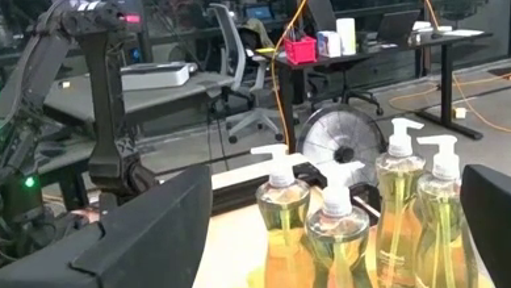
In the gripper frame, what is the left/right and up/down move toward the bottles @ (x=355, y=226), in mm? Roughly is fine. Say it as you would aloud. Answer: forty-one millimetres right / one hundred ninety-three millimetres down
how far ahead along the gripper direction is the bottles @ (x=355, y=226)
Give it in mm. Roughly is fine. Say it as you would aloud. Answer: two hundred forty-five millimetres
